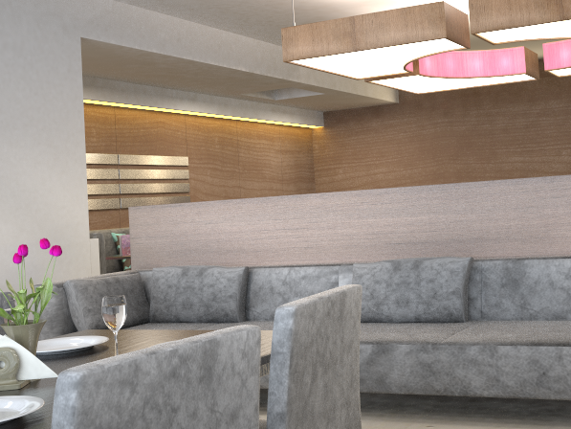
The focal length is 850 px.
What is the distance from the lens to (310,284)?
452 cm

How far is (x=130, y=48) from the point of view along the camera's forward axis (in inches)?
247

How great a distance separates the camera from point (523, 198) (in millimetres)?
4104

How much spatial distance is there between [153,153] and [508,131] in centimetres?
428

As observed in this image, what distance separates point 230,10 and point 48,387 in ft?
17.2

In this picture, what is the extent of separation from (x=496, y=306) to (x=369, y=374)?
767 mm

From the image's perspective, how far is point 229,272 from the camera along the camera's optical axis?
4691mm

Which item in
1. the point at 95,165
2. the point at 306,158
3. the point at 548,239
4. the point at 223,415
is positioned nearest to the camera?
the point at 223,415

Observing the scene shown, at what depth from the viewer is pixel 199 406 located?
1.25 meters

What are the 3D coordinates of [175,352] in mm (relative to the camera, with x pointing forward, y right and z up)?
(1192, -149, -187)

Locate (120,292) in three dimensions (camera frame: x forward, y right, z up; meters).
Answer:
(4.79, -0.90, -0.42)

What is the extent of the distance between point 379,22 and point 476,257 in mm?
1738

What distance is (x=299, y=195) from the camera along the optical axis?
186 inches

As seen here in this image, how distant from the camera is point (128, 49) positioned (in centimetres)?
630

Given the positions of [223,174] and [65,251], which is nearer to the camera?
[65,251]

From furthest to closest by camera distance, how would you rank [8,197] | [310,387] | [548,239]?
[8,197], [548,239], [310,387]

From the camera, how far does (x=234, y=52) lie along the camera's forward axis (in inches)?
292

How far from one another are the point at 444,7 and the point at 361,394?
2.32 m

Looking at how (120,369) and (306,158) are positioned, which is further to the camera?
(306,158)

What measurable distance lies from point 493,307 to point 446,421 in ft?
2.20

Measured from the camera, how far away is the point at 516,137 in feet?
32.6

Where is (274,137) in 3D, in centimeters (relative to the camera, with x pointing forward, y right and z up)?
(1046, -14, 95)

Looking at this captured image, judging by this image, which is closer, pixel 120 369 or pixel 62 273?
pixel 120 369
